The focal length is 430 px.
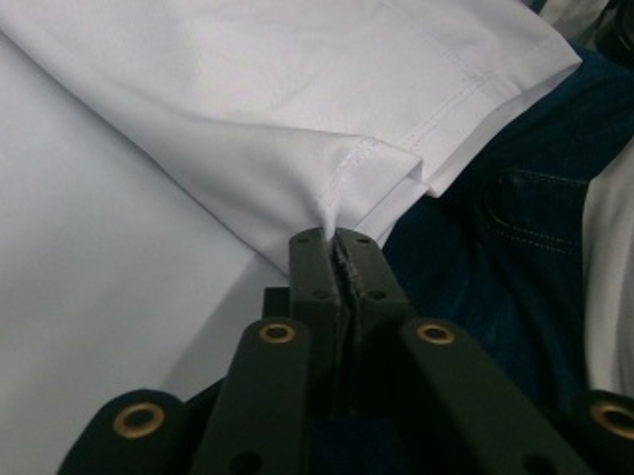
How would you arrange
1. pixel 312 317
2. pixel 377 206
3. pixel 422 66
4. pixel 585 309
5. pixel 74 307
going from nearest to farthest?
pixel 312 317 < pixel 74 307 < pixel 377 206 < pixel 422 66 < pixel 585 309

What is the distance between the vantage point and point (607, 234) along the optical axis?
22.6 cm

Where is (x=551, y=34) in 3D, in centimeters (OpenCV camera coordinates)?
(10.0, -8.7, 18.8)

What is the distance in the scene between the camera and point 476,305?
0.708 feet

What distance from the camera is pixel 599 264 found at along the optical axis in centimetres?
22.1

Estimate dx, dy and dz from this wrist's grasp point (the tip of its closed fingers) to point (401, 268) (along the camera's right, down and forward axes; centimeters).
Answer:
(4.0, 0.8, 10.8)

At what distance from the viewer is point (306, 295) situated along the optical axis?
82 millimetres

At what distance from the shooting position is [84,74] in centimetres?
12.0

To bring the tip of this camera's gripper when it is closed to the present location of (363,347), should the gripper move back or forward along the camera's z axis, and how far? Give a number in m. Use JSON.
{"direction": "back", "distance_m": 0.032}

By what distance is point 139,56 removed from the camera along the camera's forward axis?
11.9 cm

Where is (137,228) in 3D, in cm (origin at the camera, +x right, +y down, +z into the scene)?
(-5.2, -0.3, 12.1)

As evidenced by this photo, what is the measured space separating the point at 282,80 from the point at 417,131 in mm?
50

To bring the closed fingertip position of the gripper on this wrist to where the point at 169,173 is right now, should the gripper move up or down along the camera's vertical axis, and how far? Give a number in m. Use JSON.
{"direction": "up", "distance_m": 0.026}

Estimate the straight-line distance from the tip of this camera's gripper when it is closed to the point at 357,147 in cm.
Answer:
3.4

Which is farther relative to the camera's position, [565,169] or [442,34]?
[565,169]

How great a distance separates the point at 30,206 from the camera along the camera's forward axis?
0.11 m

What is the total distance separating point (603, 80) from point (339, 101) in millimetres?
266

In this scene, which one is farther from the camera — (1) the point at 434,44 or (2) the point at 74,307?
(1) the point at 434,44

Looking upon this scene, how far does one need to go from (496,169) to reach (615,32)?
699 mm

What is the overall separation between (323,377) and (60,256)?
78 mm

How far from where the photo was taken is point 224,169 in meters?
0.11

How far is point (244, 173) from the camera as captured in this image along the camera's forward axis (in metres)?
0.11

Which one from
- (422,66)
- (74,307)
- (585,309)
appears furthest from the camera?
(585,309)

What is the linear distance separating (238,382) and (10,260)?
0.08 metres

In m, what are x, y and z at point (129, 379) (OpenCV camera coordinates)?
(-0.048, 0.036, 0.106)

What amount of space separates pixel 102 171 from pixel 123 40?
1.57 inches
